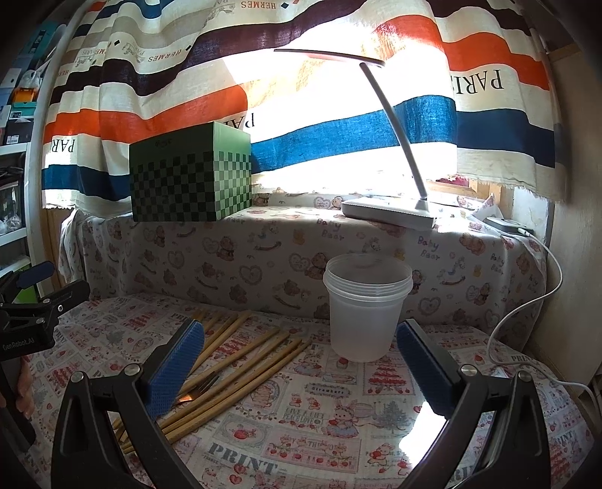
Identify the one closer to the camera: pixel x=234, y=314 or the checkered green box. Answer: I'd say the checkered green box.
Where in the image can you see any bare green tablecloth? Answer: I don't see the bare green tablecloth anywhere in the frame.
Depth estimate for the printed tablecloth at pixel x=320, y=421, please. Use mm. A rough figure will do. Answer: Estimated at 161 mm.
